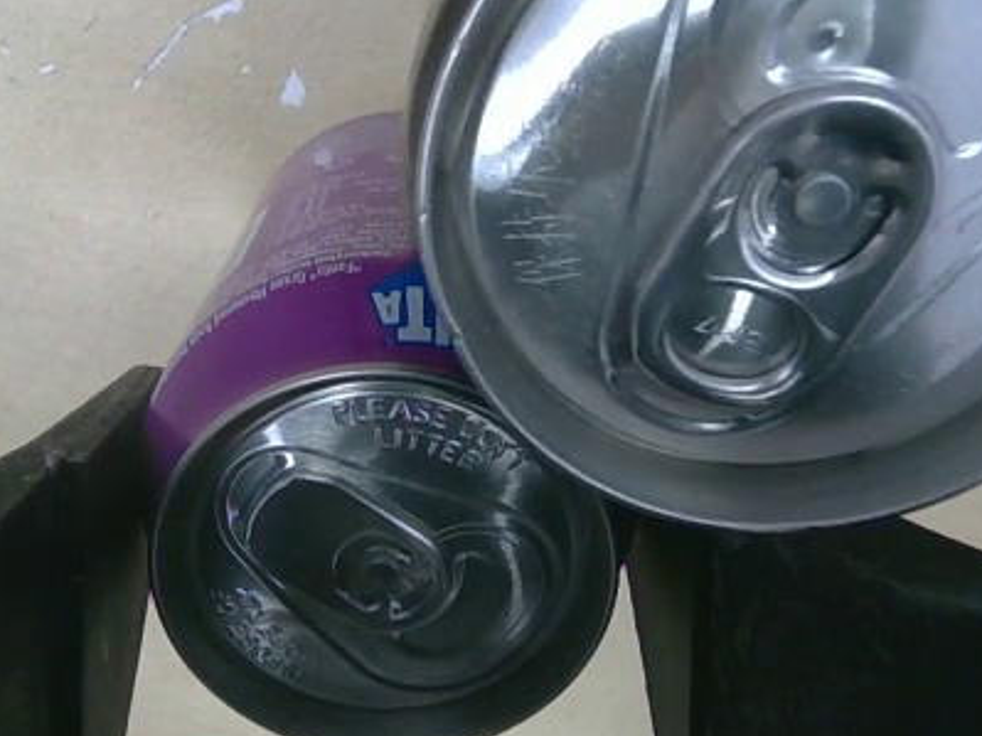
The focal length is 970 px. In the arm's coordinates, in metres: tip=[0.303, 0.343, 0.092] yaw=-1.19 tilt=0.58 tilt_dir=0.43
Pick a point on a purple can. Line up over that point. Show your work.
Purple can: pixel (387, 582)
Spot straight below the gripper: (392, 388)
Offset right in the picture ≈ 0.001 m
Offset up in the picture ≈ -0.007 m
Picture right, in the arm's axes = (cos(yaw), sin(yaw)) = (cos(-1.19), sin(-1.19)) = (0.372, -0.928)
Picture up, in the arm's axes = (-sin(yaw), cos(yaw)) = (0.928, 0.372)
Move = offset right · picture right + offset up · picture up = 0.001 · (0.372, -0.928) + (-0.007) · (0.928, 0.372) = (-0.006, -0.004) m
Target = tip + move = (0.303, 0.343) + (-0.006, -0.004) = (0.297, 0.339) m
Distance to move = √((-0.006)² + (-0.004)²) = 0.007 m
Lined up before moving (within 0.02 m)? 0.007 < 0.02, so yes
